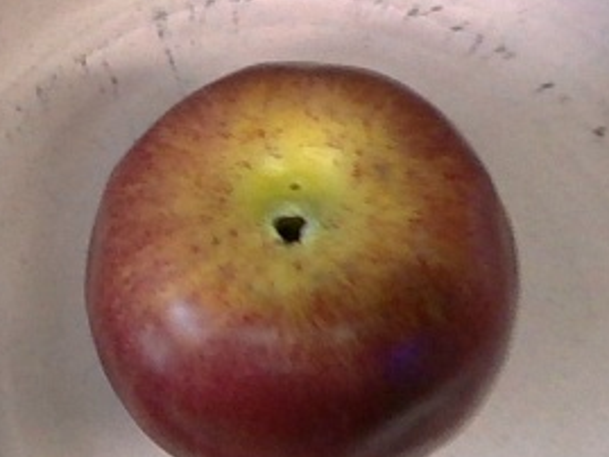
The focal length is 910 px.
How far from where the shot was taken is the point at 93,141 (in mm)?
219

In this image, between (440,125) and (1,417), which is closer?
(440,125)

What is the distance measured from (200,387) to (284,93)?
0.050 metres

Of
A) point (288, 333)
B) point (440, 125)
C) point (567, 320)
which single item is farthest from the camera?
point (567, 320)

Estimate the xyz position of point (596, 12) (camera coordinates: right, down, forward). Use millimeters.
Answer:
(75, -56, 234)

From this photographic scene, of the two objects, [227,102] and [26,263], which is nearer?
[227,102]

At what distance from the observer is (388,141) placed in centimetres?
14.8

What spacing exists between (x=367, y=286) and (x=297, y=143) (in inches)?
1.03

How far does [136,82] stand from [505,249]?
0.359 ft

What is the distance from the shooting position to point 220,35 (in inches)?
9.26

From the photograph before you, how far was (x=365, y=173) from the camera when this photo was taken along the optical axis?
14.5cm

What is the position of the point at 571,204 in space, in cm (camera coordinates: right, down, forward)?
(6.7, -0.6, 23.3)

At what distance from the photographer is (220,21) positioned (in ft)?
0.774

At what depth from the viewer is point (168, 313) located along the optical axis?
139 mm

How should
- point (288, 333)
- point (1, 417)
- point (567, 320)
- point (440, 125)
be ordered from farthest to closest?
point (567, 320) > point (1, 417) > point (440, 125) > point (288, 333)

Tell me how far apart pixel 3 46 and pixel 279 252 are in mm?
109

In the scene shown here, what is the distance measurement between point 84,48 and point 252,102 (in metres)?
0.090

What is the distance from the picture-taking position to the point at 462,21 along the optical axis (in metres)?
0.246

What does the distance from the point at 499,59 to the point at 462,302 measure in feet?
0.385

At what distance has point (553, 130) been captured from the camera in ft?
0.786

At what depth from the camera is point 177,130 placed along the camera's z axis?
0.497 feet

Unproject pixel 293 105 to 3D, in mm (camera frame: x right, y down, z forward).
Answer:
(-2, -21, 150)
